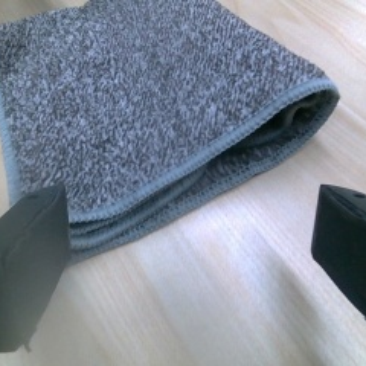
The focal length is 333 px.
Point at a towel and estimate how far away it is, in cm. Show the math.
Pixel: (145, 98)
Edge pixels: (4, 151), (320, 70)
Span in the image = sqrt((320 - 4)**2 + (151 - 70)**2) = 326 px
True span ~ 13.5 cm
Depth = focal length * true span / span in the image = 333 * 13.5 / 326 = 13.8 cm
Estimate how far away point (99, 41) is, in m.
0.179
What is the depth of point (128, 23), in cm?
18.2
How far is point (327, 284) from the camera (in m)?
0.119
